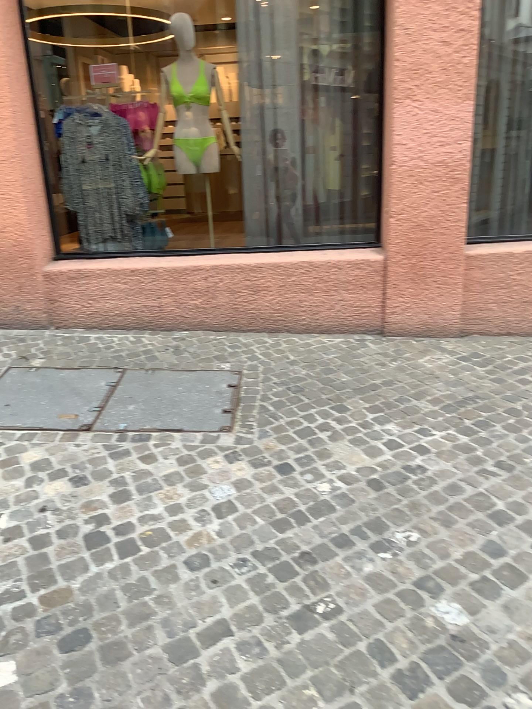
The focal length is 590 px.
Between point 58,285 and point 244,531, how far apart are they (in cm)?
258

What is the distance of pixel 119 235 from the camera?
4.51 meters

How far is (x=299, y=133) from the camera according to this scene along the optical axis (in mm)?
4203

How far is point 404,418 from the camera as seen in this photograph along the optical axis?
2.98 m

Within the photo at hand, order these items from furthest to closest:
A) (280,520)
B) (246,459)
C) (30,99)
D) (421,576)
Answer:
(30,99)
(246,459)
(280,520)
(421,576)

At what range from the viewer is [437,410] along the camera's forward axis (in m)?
3.06

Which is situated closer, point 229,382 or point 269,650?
point 269,650

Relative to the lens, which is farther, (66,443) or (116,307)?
(116,307)

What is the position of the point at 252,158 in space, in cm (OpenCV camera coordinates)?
(-9, -135, 423)

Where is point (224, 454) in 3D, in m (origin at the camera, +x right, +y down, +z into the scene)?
(-0.18, 0.49, 2.68)

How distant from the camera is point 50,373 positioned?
3.46 m

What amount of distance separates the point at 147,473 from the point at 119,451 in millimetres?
237

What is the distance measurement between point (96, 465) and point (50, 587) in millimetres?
708

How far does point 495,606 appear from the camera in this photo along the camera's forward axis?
1.84 metres

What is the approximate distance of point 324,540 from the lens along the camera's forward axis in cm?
214

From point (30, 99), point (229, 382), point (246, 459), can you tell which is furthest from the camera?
point (30, 99)

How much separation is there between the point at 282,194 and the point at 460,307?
150 cm

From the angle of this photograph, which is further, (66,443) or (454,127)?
(454,127)

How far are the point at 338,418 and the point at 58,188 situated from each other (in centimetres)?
285

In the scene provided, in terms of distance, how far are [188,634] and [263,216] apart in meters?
3.18

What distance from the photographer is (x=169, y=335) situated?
406 centimetres

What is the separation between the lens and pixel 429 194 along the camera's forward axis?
3797 mm

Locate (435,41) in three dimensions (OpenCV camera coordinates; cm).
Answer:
(101, -182, 351)
